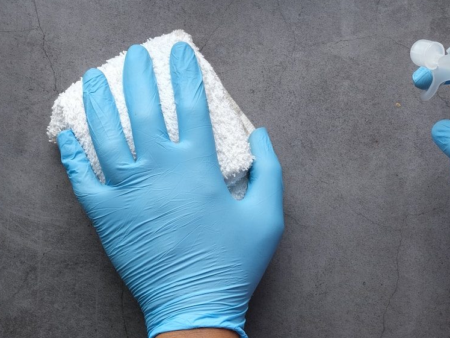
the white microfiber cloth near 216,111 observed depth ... 20.4 in
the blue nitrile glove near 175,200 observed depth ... 19.8 in
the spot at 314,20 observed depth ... 21.5 in
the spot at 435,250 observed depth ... 21.6 in
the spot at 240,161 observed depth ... 20.2 in
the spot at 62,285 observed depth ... 21.5 in
